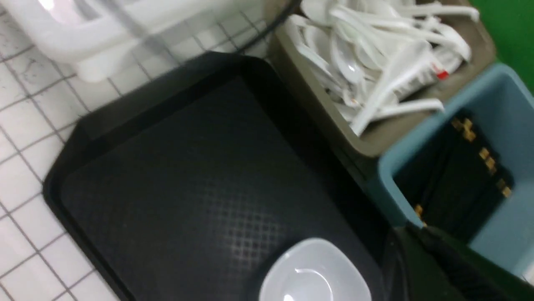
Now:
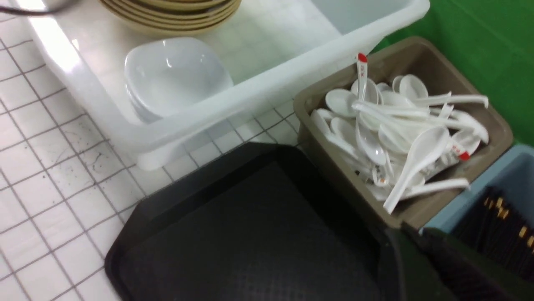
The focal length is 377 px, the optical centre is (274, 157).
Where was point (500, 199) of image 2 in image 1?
[469, 121]
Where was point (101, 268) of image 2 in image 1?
[38, 194]
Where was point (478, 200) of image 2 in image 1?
[449, 122]
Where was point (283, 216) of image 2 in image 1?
[247, 136]
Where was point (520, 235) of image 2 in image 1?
[482, 157]
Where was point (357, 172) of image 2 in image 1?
[327, 90]
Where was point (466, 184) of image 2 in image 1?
[440, 105]
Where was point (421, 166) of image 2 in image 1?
[396, 84]
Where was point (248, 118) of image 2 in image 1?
[211, 23]
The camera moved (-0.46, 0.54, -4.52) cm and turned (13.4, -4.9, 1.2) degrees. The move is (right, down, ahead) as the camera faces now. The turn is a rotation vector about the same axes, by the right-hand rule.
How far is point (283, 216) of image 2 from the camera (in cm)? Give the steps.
In image 1: (247, 136)
Lens distortion: small
Without the rotation = (247, 136) rotated by (-13.4, 4.9, -1.2) degrees = (280, 225)
Shift in y = 225 - 216 = 9 px, too small to triangulate
Depth by eye ~ 51.7 cm
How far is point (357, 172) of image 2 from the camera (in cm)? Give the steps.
In image 1: (327, 90)
Lens distortion: small
Without the rotation = (327, 90) rotated by (-13.4, 4.9, -1.2) degrees = (359, 177)
Shift in y = 177 - 172 = 5 px, too small to triangulate
Depth by eye ~ 54.2 cm
